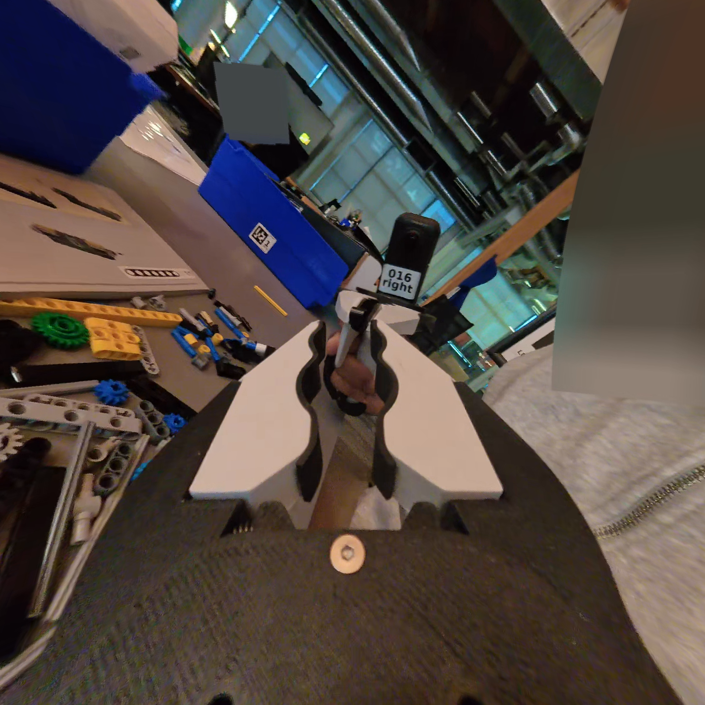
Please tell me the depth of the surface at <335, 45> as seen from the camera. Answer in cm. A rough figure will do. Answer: 474 centimeters
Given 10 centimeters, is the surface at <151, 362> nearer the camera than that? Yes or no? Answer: no
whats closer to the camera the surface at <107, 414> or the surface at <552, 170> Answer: the surface at <107, 414>
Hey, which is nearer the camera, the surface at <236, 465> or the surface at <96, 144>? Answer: the surface at <236, 465>
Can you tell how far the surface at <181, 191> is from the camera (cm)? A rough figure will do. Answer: 43 centimeters
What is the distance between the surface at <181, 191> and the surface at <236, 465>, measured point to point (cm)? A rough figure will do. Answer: 50 centimeters
